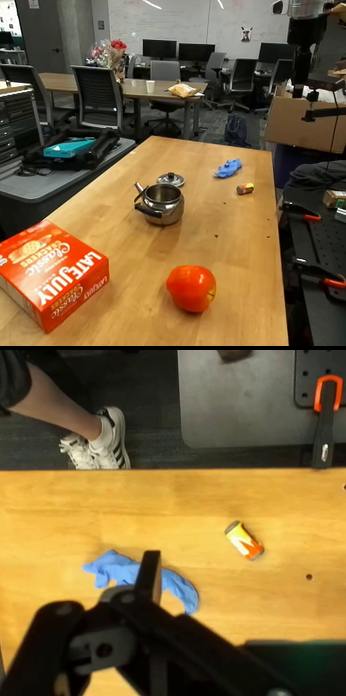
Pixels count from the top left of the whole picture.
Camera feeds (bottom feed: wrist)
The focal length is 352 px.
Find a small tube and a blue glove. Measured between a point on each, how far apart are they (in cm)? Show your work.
Small tube: at (244, 541), depth ≈ 46.4 cm
Blue glove: at (117, 570), depth ≈ 52.5 cm
Offset across the image ≈ 18.7 cm
Depth offset = 52.5 − 46.4 = 6.1 cm
Distance = √(offset across the image² + depth offset²) = √(18.7² + 6.1²) = 19.7 cm
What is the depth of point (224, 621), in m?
0.53
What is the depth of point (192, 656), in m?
0.08
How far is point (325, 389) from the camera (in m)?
0.42
